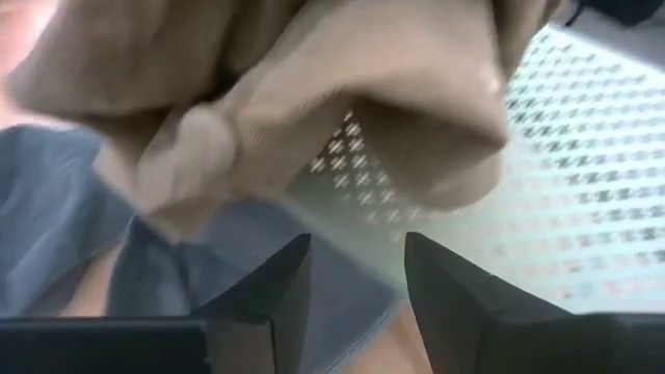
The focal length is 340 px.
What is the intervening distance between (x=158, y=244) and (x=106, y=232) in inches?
2.25

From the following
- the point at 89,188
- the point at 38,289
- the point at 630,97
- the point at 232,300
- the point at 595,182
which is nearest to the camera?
the point at 232,300

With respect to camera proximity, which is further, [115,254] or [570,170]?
[115,254]

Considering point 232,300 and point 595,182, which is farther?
point 595,182

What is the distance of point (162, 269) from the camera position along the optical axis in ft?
0.906

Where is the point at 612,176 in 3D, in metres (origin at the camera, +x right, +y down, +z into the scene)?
(0.160, -0.007, 0.188)

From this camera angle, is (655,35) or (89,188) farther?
(655,35)

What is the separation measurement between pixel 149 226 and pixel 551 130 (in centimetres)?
29.6

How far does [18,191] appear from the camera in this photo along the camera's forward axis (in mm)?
312

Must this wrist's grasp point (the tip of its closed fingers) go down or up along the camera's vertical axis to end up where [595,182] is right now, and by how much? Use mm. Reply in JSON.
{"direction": "up", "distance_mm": 22}

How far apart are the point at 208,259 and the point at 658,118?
33.1cm

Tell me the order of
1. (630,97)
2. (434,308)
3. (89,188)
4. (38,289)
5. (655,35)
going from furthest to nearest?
1. (655,35)
2. (89,188)
3. (38,289)
4. (630,97)
5. (434,308)

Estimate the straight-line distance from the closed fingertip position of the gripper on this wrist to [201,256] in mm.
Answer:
216

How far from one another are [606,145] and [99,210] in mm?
377

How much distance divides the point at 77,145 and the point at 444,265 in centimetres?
34.7

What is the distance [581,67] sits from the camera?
0.732ft

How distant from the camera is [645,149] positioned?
0.193 meters

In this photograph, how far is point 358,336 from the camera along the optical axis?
0.230 meters

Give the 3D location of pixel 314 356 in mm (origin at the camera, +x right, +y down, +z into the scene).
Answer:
(-10, 113, 225)

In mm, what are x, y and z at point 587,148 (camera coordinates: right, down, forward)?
(153, -24, 197)

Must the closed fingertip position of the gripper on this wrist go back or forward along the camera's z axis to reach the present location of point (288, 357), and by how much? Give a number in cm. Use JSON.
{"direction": "back", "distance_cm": 3.9}

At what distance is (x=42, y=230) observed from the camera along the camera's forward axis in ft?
0.936

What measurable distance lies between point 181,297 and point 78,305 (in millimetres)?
101

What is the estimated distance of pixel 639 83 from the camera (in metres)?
0.215

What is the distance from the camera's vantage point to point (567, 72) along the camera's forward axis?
0.726ft

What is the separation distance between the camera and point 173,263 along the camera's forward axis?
28.4 cm

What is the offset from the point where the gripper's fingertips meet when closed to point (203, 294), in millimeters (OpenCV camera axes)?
(-117, 70, 172)
